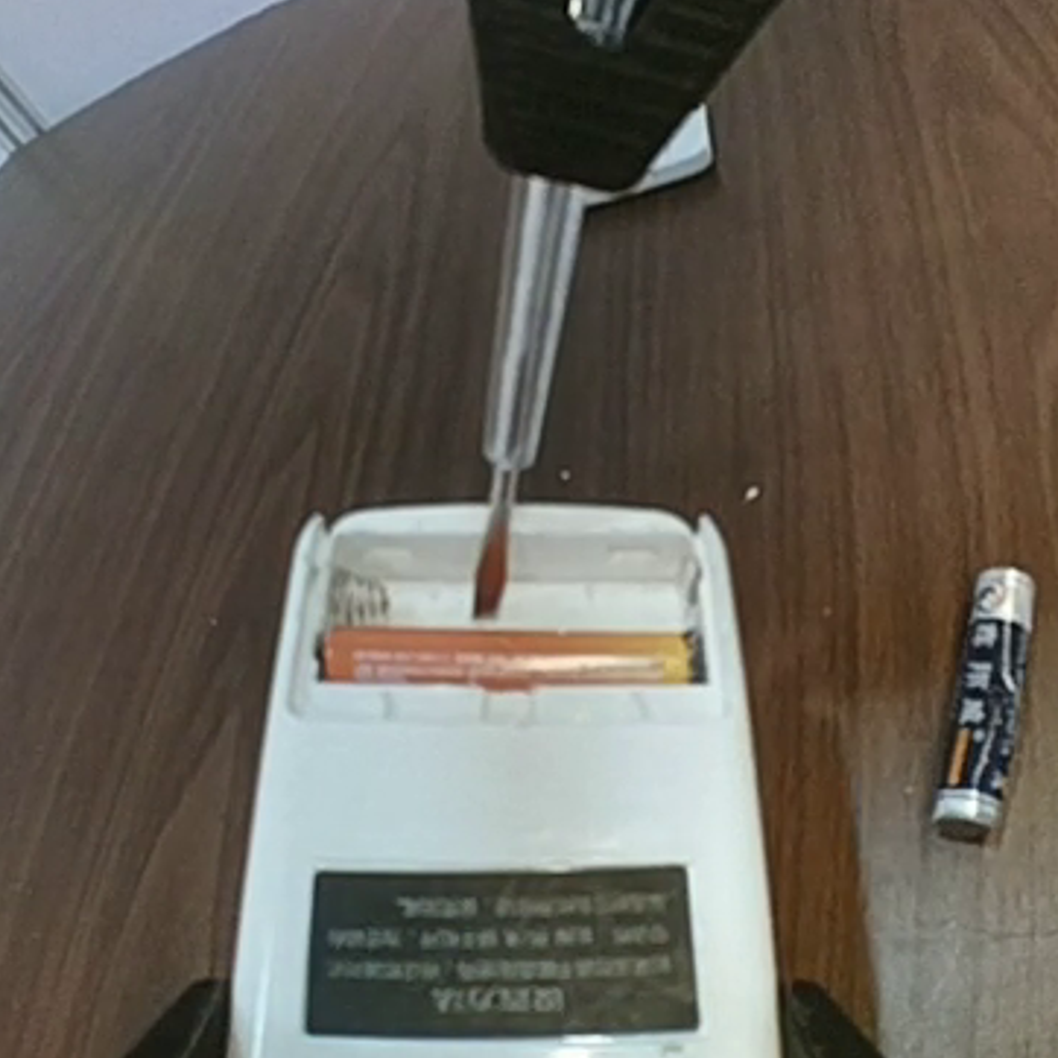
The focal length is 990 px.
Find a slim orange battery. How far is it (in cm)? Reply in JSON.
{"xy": [495, 659], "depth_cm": 11.2}
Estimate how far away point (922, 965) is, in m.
0.12
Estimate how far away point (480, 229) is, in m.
0.28
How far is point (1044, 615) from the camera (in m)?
0.14
